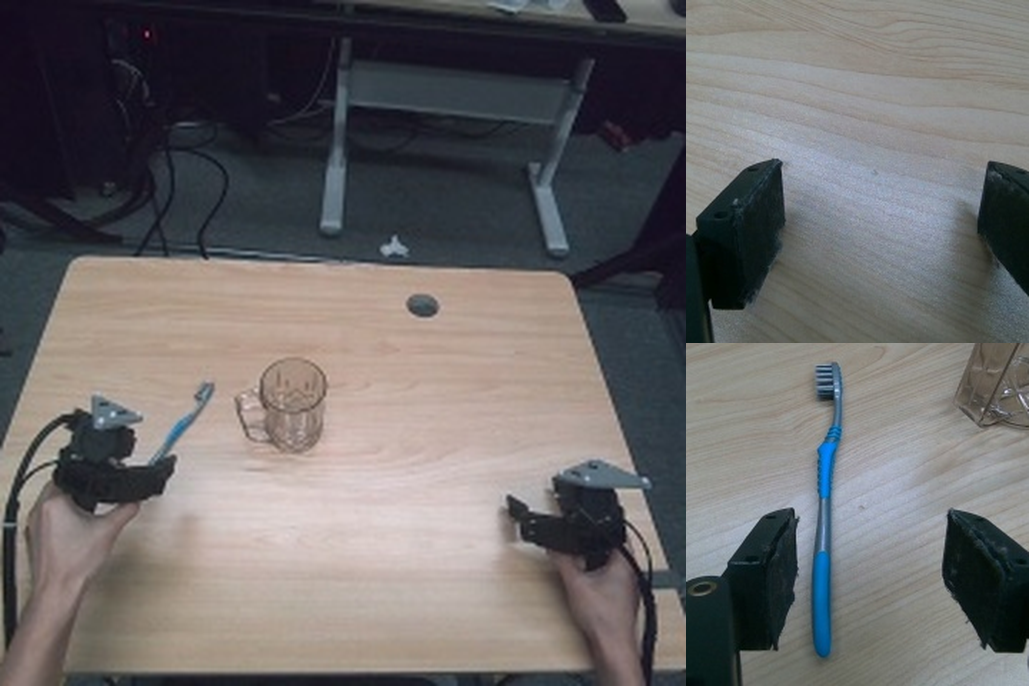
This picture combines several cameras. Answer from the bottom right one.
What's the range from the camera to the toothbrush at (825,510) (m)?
0.167
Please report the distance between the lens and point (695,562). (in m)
0.161
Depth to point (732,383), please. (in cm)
21.2
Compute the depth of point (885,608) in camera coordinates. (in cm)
15.8
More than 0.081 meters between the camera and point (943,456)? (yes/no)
yes
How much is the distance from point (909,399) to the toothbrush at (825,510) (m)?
0.105
